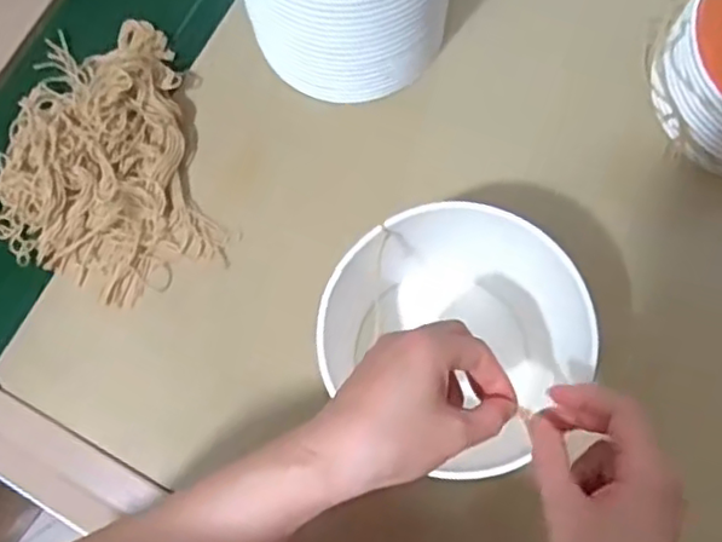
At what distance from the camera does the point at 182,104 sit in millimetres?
628

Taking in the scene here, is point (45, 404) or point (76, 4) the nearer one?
point (45, 404)

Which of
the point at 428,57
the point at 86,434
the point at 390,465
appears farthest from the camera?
the point at 428,57

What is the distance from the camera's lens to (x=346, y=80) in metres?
0.601

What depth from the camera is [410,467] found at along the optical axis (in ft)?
1.155

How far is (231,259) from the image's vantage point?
59.1 cm

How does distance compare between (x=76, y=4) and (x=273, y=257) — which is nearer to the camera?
(x=273, y=257)

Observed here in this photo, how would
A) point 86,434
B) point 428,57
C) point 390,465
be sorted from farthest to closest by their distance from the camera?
point 428,57 > point 86,434 > point 390,465

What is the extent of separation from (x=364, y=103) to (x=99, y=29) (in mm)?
247

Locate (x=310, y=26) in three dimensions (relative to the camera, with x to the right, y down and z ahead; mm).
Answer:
(-38, -182, 552)

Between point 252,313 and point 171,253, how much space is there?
0.280ft

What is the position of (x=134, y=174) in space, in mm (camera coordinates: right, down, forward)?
(-181, -77, 592)

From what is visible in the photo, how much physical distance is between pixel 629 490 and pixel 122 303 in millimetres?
403

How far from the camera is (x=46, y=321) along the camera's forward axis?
593 millimetres

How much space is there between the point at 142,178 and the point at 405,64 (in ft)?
0.756

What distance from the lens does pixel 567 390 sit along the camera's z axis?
0.410 m

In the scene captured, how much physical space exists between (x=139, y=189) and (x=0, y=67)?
17.8 centimetres

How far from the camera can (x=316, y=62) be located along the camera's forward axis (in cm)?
58.4

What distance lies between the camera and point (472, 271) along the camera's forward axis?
574 mm

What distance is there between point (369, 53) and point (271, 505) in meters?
0.368

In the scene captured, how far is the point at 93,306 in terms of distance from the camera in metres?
0.588

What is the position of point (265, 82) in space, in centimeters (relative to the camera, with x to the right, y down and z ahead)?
(-7.8, -15.4, 60.8)
